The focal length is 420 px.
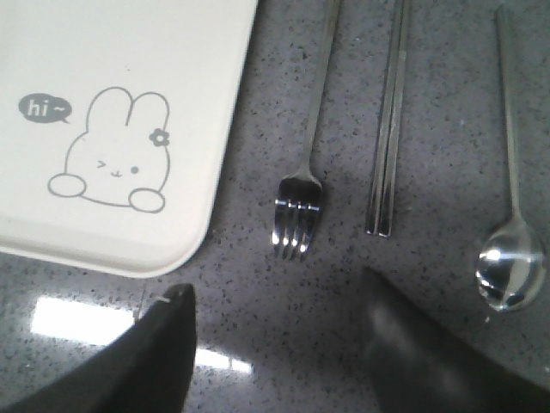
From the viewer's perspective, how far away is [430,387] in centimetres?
7.0

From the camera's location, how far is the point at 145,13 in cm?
26.8

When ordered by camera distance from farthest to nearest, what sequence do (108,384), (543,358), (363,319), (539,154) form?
(539,154)
(543,358)
(363,319)
(108,384)

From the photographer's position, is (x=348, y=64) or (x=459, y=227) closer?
(x=459, y=227)

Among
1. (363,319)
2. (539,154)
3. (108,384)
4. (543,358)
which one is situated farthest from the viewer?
(539,154)

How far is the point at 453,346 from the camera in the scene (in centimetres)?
7.8

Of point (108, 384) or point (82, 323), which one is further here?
point (82, 323)

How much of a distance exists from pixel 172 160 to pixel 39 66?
4.03 inches

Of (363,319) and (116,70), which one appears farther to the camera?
(116,70)

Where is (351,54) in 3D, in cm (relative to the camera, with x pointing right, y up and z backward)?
(4.9, 8.8, -26.2)

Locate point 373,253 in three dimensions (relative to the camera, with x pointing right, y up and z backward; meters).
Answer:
(0.057, -0.032, -0.237)

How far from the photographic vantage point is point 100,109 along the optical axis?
254 mm

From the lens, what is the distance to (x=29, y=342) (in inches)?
8.95

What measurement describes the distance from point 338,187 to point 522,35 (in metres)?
0.152

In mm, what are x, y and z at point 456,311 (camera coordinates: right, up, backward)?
(100, -62, -230)

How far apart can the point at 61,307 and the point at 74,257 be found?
29mm

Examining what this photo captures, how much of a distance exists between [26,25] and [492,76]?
0.289 metres

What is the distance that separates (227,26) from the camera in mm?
266

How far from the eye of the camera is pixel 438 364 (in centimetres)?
7.2

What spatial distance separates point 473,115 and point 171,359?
231 mm

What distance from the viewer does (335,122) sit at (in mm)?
253

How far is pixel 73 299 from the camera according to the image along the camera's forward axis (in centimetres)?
23.2
